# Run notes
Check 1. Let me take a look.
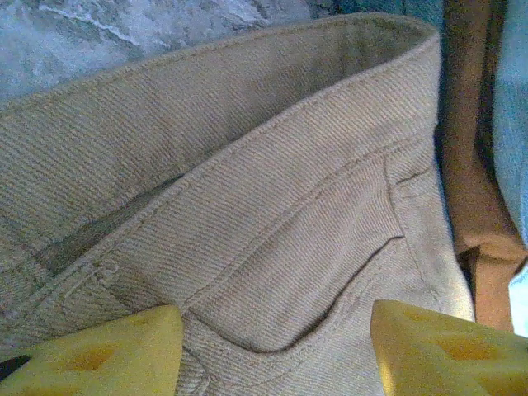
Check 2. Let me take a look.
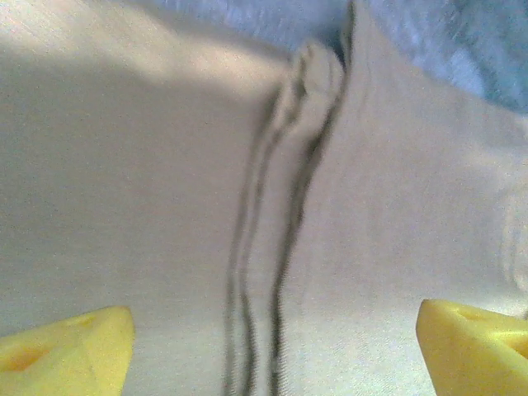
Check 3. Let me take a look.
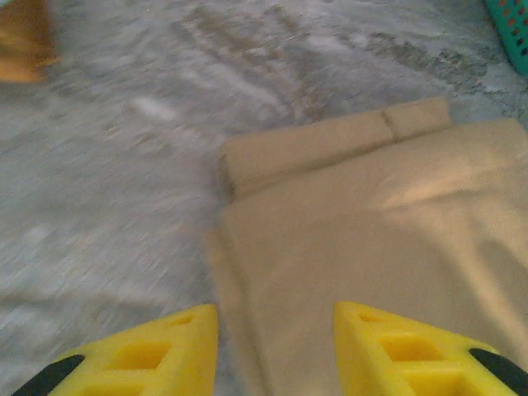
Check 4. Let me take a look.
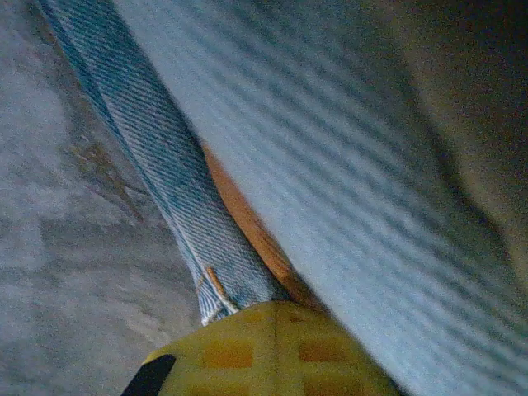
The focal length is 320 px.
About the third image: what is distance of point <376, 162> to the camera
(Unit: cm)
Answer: In camera coordinates, point <376, 162> has a depth of 21.3 cm.
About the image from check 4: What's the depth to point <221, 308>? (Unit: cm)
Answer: From the look of it, point <221, 308> is 8.9 cm from the camera.
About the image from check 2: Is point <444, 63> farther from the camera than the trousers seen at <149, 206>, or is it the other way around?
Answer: Between the trousers seen at <149, 206> and point <444, 63>, the one that lies farther from the camera is point <444, 63>.
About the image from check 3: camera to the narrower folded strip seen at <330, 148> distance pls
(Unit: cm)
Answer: Seen from the camera, the narrower folded strip seen at <330, 148> lies at a depth of 22.4 cm.
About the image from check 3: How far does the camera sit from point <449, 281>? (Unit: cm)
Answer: The camera is separated from point <449, 281> by 20.8 cm.
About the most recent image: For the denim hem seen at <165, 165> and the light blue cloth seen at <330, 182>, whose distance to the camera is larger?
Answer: Depth comparison of the denim hem seen at <165, 165> and the light blue cloth seen at <330, 182>: the farther is the denim hem.
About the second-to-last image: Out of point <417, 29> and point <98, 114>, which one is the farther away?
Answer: Of the two, point <417, 29> and point <98, 114>, the farther is point <417, 29>.
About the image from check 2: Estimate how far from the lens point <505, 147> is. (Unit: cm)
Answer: The estimated depth of point <505, 147> from the camera is 29.8 cm.
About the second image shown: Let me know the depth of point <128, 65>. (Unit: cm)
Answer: The image puts point <128, 65> at a depth of 12.9 cm.
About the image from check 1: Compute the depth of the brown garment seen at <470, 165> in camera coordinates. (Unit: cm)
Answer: The range from the camera to the brown garment seen at <470, 165> is 14.2 cm.
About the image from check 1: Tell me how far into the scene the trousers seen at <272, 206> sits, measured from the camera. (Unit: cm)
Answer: Measured from the camera, the trousers seen at <272, 206> are 10.4 cm away.
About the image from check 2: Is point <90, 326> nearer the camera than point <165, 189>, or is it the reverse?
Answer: Weighing point <90, 326> against point <165, 189> for camera distance, the nearer is point <90, 326>.
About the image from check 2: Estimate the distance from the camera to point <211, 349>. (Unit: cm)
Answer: The distance between the lens and point <211, 349> is 16.2 cm.
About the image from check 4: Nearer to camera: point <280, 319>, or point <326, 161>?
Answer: Of point <280, 319> and point <326, 161>, the camera is closer to point <326, 161>.
